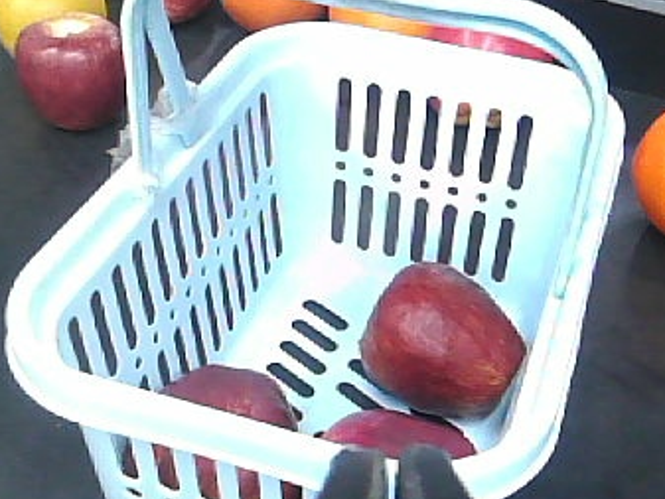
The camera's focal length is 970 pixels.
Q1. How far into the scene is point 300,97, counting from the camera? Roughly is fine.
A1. 525 millimeters.

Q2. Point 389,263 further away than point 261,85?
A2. Yes.

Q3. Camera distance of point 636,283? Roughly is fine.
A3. 594 millimeters.

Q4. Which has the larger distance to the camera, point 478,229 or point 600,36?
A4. Point 600,36.

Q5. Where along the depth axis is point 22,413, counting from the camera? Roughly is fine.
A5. 507 millimeters.

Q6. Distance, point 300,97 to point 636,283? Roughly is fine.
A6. 240 millimeters.

